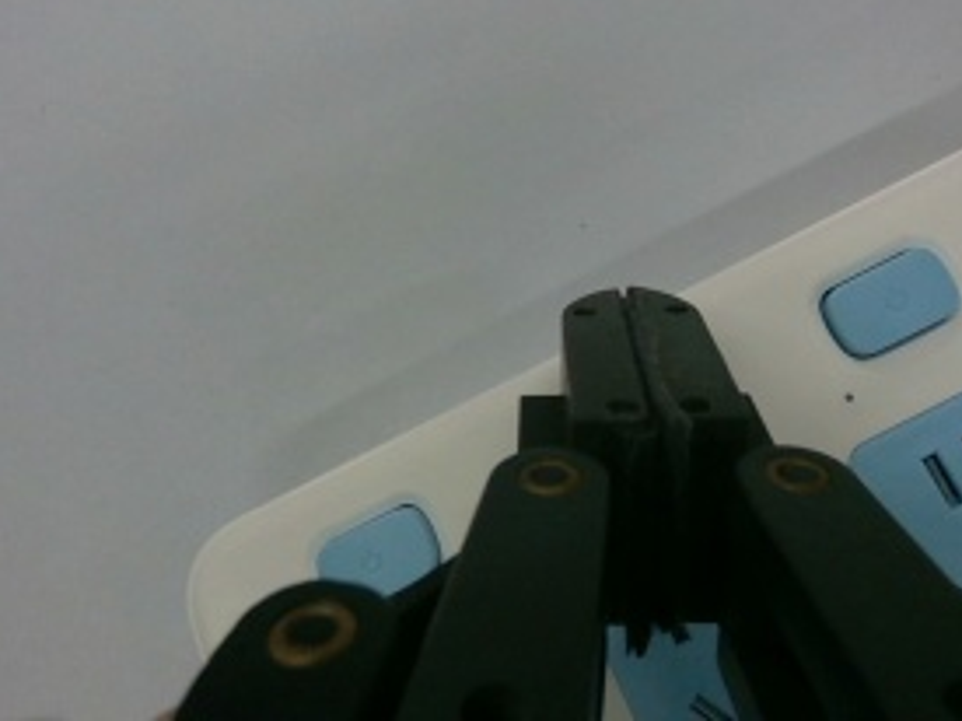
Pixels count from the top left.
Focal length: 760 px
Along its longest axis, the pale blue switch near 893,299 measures 19mm.
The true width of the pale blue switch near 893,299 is 12mm.
